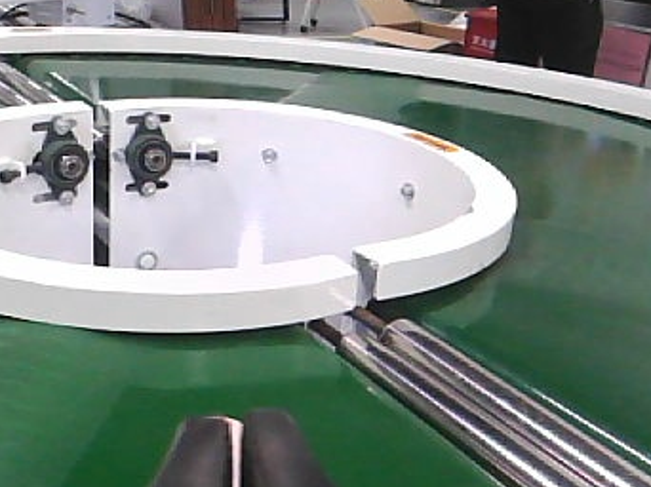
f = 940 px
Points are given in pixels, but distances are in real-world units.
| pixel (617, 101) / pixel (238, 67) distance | 62 centimetres |
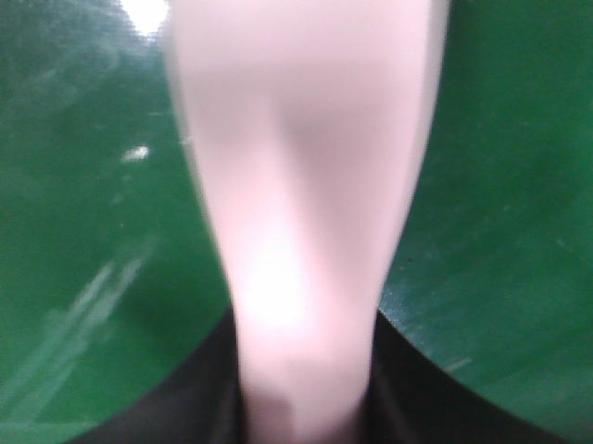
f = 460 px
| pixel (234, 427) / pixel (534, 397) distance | 13 centimetres |
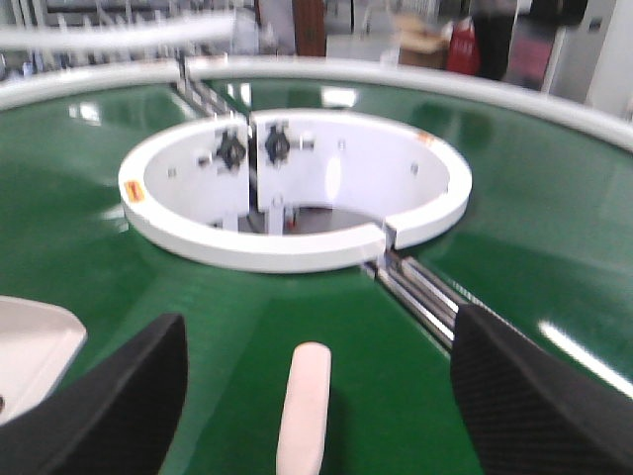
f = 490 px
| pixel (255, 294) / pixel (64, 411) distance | 57 centimetres |
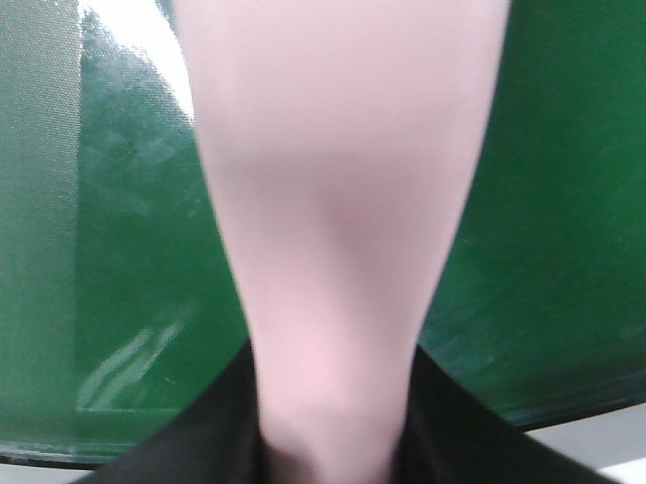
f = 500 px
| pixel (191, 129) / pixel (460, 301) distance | 15 centimetres |
